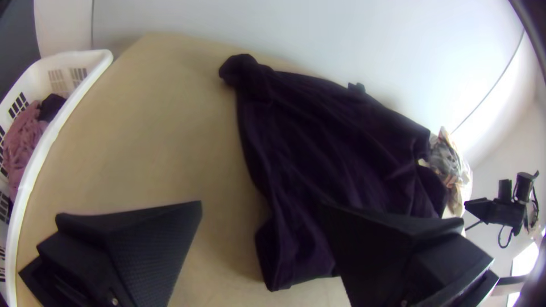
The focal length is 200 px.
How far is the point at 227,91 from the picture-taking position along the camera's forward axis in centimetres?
33.8

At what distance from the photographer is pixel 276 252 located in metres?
0.177

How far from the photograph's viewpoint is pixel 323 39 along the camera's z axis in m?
0.524

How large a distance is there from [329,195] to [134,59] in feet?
1.475

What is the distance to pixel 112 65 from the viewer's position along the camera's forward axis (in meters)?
0.289

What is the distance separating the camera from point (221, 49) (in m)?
0.425

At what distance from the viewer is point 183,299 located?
0.486 ft

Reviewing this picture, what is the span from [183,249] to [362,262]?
0.081 meters

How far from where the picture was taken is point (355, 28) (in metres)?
0.469

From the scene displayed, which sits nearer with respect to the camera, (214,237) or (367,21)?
(214,237)

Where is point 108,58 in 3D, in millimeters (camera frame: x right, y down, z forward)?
(-311, -203, 276)

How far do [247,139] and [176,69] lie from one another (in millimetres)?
215

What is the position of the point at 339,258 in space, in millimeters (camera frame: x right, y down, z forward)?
(38, 49, 80)

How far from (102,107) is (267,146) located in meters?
0.277

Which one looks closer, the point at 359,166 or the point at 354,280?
the point at 354,280

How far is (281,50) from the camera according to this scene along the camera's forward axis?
574 mm

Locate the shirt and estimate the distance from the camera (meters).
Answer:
(335, 148), 0.311 meters

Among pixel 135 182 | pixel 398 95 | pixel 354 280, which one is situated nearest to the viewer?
pixel 354 280
